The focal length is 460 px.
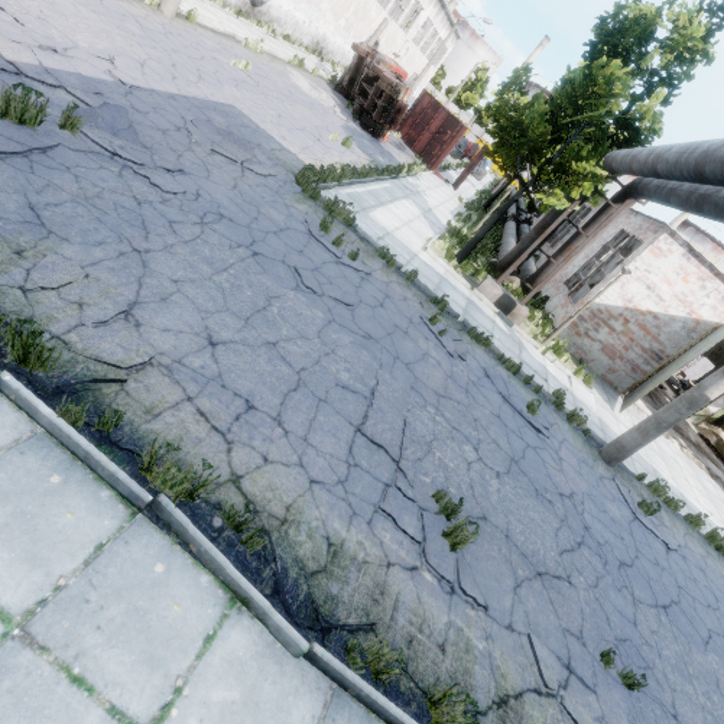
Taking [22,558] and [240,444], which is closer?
[22,558]

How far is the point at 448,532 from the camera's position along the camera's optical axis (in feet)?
18.1

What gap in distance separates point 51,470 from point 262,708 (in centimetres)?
226

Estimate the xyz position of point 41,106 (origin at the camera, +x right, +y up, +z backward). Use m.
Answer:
(-4.24, 3.40, -6.01)

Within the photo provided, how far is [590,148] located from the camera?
45.6 ft

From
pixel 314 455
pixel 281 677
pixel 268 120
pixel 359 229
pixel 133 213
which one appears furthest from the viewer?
pixel 268 120

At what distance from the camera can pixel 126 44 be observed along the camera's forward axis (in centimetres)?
1051

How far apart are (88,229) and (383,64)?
23.7 metres

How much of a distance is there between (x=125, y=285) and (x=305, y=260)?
381 cm

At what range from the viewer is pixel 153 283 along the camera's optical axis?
18.1ft

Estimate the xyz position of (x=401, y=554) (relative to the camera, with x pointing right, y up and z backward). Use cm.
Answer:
(42, -204, -504)

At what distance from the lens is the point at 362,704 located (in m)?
3.73

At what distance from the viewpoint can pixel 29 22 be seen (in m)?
8.11

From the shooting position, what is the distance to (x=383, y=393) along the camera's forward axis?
22.8ft

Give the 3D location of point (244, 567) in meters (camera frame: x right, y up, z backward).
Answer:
(-0.96, -1.67, -3.89)

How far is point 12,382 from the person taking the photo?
357cm

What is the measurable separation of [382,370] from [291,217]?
414cm

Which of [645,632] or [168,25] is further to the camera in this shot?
[168,25]

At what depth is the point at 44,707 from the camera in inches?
105

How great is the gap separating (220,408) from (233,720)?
8.56ft

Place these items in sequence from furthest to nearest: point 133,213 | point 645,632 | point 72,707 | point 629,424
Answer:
point 629,424 > point 645,632 > point 133,213 > point 72,707

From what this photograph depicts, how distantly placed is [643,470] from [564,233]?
20.0 meters

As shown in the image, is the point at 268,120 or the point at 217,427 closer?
the point at 217,427
